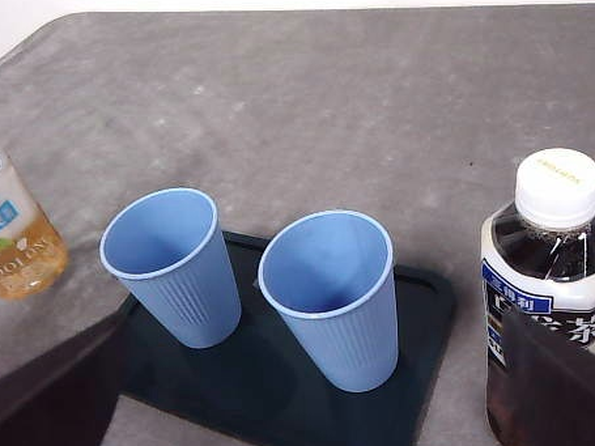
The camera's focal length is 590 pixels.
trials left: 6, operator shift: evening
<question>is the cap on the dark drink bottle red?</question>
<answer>No, it's white.</answer>
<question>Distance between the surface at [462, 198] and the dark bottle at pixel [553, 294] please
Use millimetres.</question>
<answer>~278 mm</answer>
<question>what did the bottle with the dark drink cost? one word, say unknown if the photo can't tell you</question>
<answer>Unknown</answer>
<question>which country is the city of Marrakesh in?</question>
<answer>Marrakesh is in Morocco.</answer>
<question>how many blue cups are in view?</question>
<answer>There are two blue cups.</answer>
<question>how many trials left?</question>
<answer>6 trials</answer>
